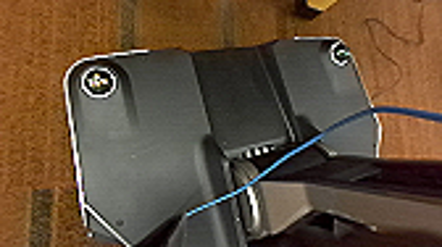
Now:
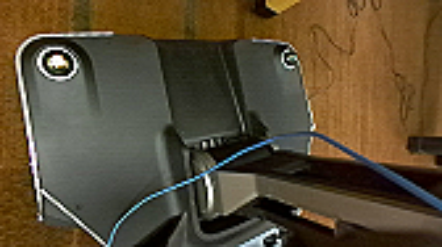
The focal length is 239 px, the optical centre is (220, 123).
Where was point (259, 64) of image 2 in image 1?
[303, 63]
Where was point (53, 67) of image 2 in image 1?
[95, 86]
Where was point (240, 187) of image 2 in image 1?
[288, 200]
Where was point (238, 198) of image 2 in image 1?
[286, 213]
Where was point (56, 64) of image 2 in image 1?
[97, 83]
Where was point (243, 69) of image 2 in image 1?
[285, 70]
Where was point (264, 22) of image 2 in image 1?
[308, 23]
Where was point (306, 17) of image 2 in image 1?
[357, 11]
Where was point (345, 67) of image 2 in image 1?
[415, 59]
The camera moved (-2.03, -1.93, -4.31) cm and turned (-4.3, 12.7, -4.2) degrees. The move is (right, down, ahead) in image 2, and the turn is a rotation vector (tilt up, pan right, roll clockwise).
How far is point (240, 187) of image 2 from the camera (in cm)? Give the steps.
Same point in image 1: (288, 200)
Lens distortion: small
Corrected for the turn = (288, 200) rotated by (4.3, -12.7, 4.2) degrees = (228, 181)
Disparity in x = 228 − 240 = -12 px
Pixels from centre = 228 − 220 = 8 px
Depth = (focal length × move right − pixels from centre × move ahead) ÷ disparity = (239 × (-2.03) − 8 × (-4.31)) ÷ (-12) = (-485.17 − (-34.48)) ÷ (-12) = -450.69 ÷ (-12) = 37.6 cm
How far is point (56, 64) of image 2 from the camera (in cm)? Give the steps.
Same point in image 1: (97, 83)
Lens distortion: small
Corrected for the turn = (97, 83) rotated by (4.3, -12.7, 4.2) degrees = (21, 43)
Disparity in x = 21 − 56 = -35 px
Pixels from centre = 21 − 220 = -199 px
Depth = (focal length × move right − pixels from centre × move ahead) ÷ disparity = (239 × (-2.03) − (-199) × (-4.31)) ÷ (-35) = (-485.17 − 857.69) ÷ (-35) = -1342.86 ÷ (-35) = 38.4 cm
